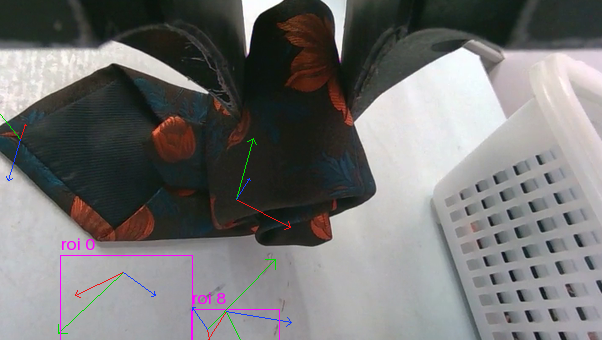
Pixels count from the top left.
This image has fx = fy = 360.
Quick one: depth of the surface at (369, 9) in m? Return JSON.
{"result_m": 0.076}
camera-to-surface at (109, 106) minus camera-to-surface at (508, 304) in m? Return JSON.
{"result_m": -0.060}
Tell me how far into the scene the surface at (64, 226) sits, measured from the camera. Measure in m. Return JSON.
{"result_m": 0.131}
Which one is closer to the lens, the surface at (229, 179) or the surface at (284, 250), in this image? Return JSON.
{"result": "surface at (229, 179)"}
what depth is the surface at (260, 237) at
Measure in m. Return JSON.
{"result_m": 0.141}
